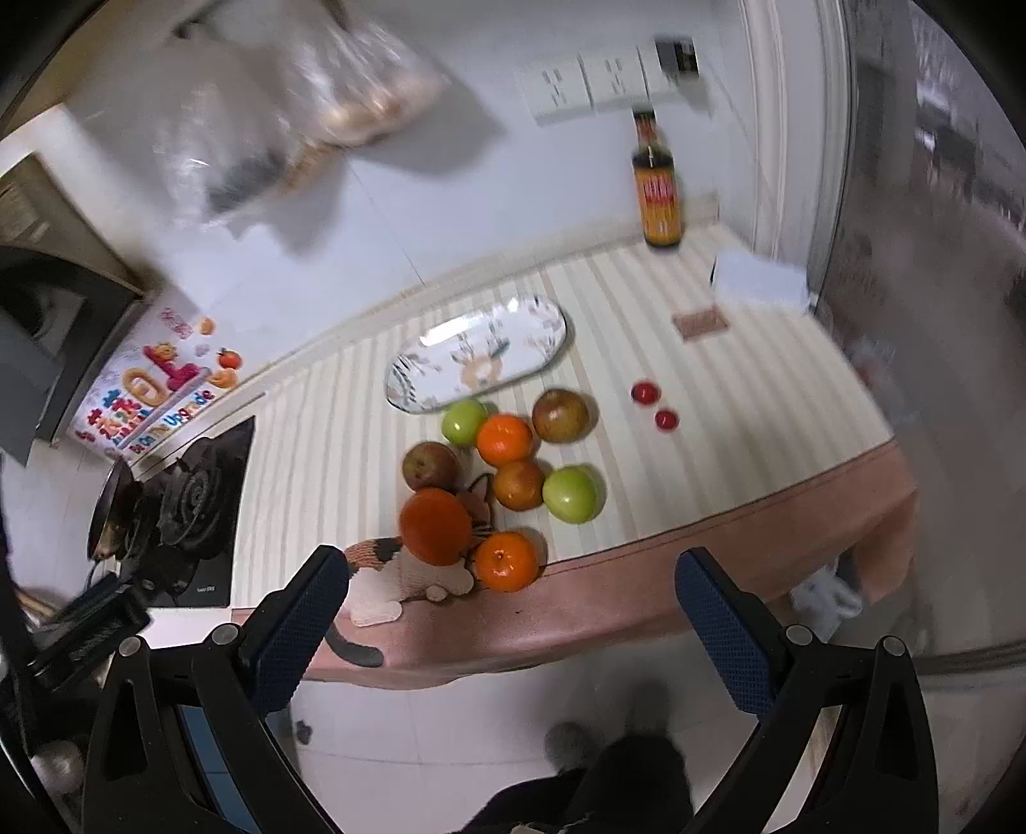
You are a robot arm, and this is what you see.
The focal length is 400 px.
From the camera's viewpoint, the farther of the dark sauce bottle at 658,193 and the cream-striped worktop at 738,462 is the dark sauce bottle.
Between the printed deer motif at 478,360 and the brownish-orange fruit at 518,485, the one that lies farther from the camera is the printed deer motif.
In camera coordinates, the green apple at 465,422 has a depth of 18.2 inches.
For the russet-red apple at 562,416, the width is 2.6 inches.
